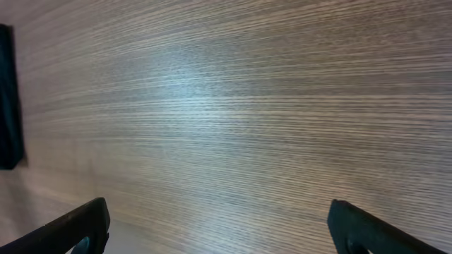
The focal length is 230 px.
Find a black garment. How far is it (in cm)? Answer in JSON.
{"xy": [11, 144], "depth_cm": 38.0}
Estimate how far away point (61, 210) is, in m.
0.358
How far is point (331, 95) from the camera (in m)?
0.168
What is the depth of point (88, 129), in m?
0.306
